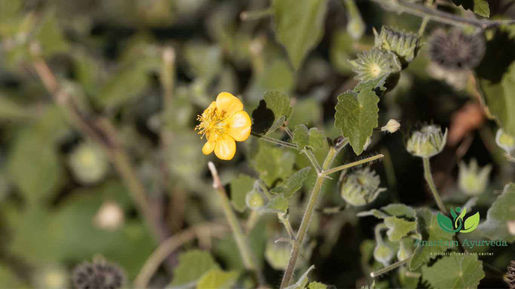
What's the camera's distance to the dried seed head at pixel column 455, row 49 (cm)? 30.0 cm.
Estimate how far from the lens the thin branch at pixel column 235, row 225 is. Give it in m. That's 0.287 m.
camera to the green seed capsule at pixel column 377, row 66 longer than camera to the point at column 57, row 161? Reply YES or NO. NO
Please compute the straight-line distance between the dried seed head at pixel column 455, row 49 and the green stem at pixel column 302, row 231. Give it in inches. Roughly 4.4 in.
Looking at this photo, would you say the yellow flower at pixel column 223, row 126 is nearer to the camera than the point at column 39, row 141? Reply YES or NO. YES
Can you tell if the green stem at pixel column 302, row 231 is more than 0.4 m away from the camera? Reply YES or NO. NO
